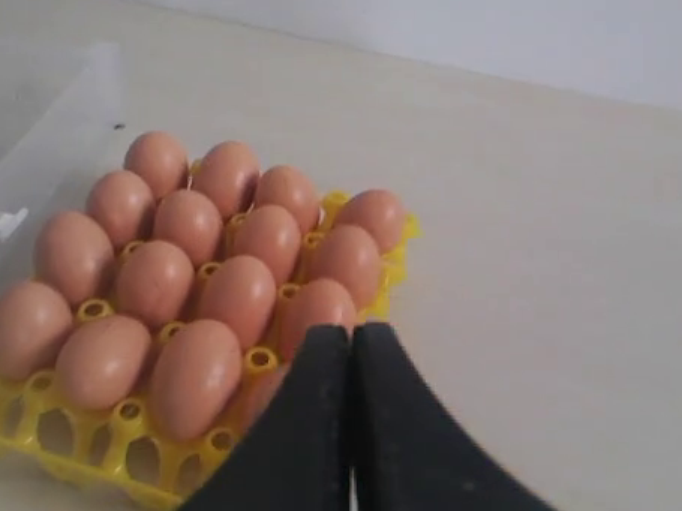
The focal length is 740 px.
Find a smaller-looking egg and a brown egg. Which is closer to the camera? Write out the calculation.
Smaller-looking egg: pixel (267, 236), depth ≈ 42.8 cm
Brown egg: pixel (197, 373), depth ≈ 35.4 cm
Compare the depths: 35.4 < 42.8
Answer: brown egg
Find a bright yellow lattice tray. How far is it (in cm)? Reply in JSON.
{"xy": [104, 438], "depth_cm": 36.6}
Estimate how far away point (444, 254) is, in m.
0.533
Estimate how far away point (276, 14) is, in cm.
75.0
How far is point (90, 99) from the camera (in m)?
0.555
